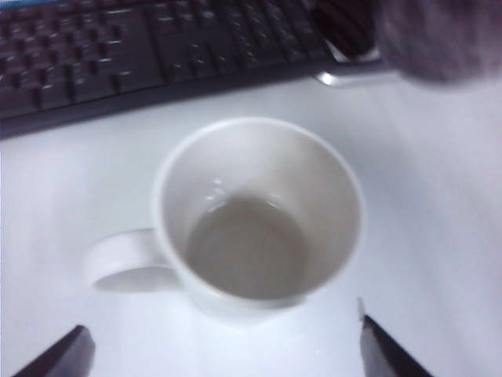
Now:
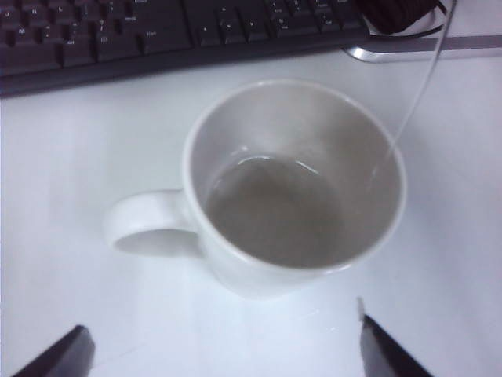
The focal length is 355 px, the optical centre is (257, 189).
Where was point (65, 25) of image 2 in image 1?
[41, 70]
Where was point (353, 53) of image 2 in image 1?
[322, 79]
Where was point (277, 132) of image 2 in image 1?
[247, 165]
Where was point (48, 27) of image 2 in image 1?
[24, 72]
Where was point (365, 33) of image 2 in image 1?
[330, 61]
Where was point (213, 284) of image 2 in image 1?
[197, 315]
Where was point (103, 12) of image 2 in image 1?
[78, 55]
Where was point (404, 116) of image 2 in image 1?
[373, 137]
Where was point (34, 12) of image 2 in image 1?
[10, 58]
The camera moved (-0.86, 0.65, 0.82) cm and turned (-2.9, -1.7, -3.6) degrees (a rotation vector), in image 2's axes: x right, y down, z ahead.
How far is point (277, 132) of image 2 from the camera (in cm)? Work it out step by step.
In image 1: (247, 165)
Lens distortion: small
Corrected for the turn = (247, 165) rotated by (2.9, 1.7, 3.6) degrees = (260, 147)
Disparity in x = 260 − 277 = -17 px
Pixels from centre = 260 − 257 = 3 px
Depth = (focal length × move right − pixels from centre × move ahead) / disparity = (355 × (-0.86) − 3 × 0.82) / (-17) = (-305.3 − 2.46) / (-17) = -307.76 / (-17) = 18.1 cm
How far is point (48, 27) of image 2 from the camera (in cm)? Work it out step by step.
In image 1: (24, 72)
Lens distortion: small
Corrected for the turn = (24, 72) rotated by (2.9, 1.7, 3.6) degrees = (43, 40)
Disparity in y = 40 − 27 = 13 px
Pixels from centre = 40 − 189 = -149 px
Depth = (focal length × move down − pixels from centre × move ahead) / disparity = (355 × 0.65 − (-149) × 0.82) / 13 = (230.75 − (-122.18)) / 13 = 352.93 / 13 = 27.1 cm
